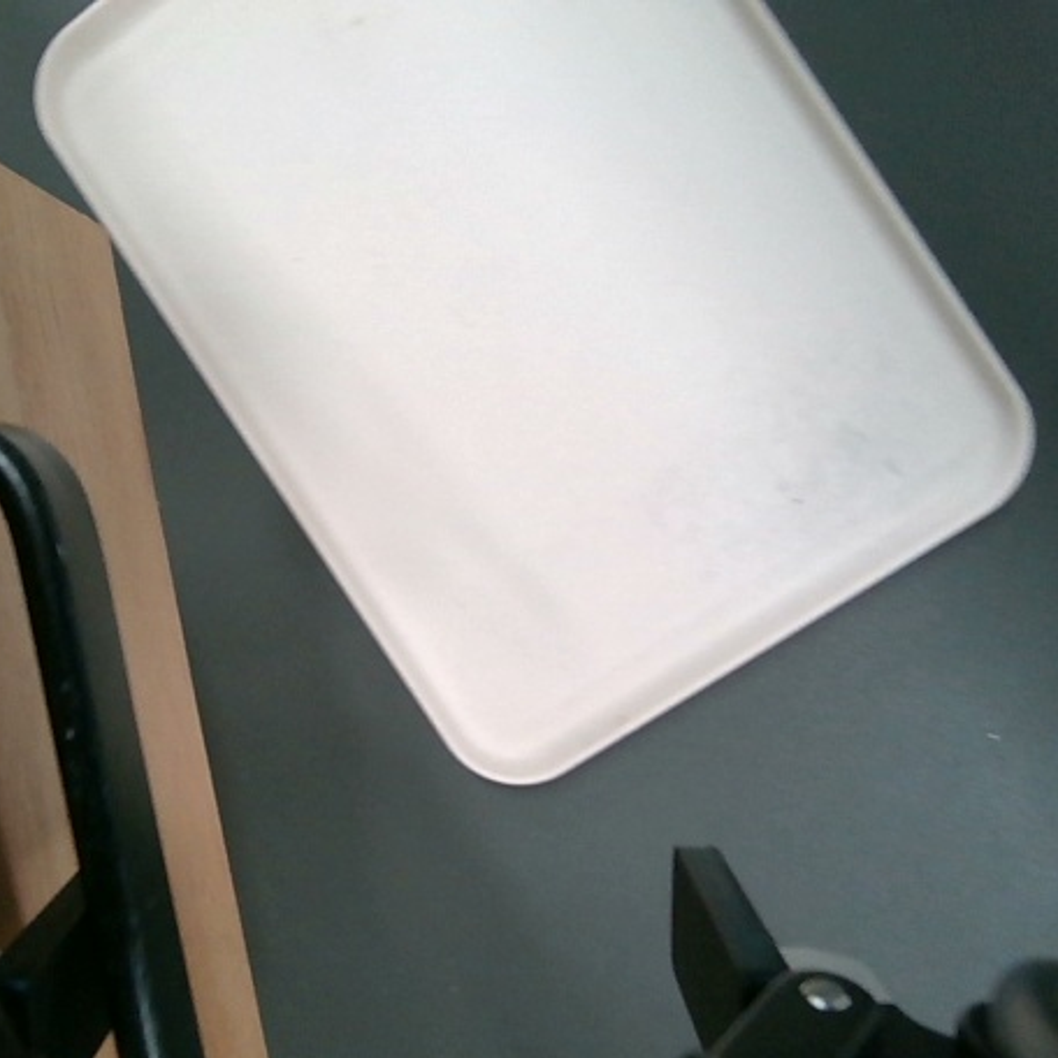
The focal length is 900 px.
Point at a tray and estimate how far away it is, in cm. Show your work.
Pixel: (539, 349)
Edges: (250, 450), (812, 79)
Apparent size = sqrt((812 - 250)**2 + (450 - 79)**2) = 673 px
True size ~ 27.7 cm
Distance = focal length * true size / apparent size = 900 * 27.7 / 673 = 37.0 cm
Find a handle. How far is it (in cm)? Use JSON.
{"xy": [77, 674], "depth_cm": 12.0}
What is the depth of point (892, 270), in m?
0.357
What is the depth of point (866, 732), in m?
0.376
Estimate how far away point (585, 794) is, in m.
0.394
